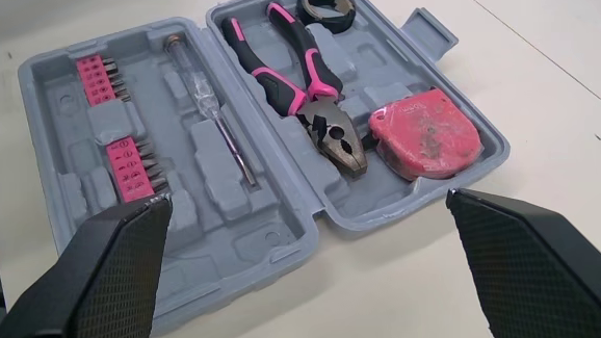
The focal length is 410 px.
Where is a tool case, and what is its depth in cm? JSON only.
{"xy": [237, 235], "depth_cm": 21.3}
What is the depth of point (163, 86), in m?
0.273
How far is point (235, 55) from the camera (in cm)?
28.1
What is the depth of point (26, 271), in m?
0.210
